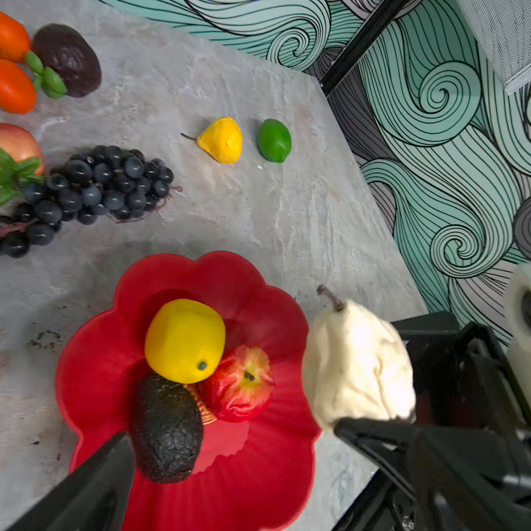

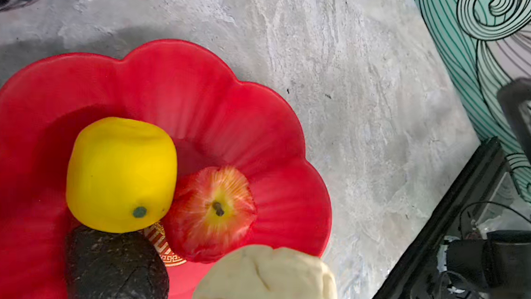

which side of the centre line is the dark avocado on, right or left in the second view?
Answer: Left.
